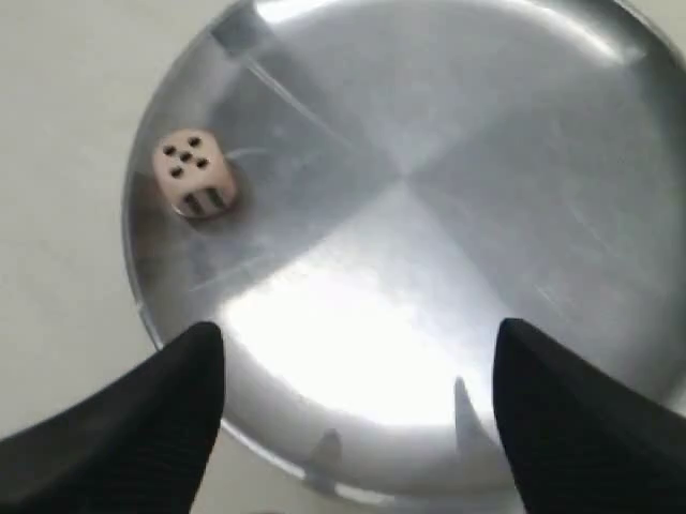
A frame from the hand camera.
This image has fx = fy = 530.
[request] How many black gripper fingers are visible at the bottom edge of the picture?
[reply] Two fingers.
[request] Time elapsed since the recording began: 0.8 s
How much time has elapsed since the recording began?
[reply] The time elapsed since the recording began is 0.8 s.
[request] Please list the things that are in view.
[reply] A die, a round metal plate, a pale surface and two black gripper fingers.
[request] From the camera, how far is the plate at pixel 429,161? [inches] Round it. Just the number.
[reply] 10
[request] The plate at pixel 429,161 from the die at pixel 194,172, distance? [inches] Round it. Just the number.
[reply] 4
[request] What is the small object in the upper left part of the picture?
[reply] It is a die.
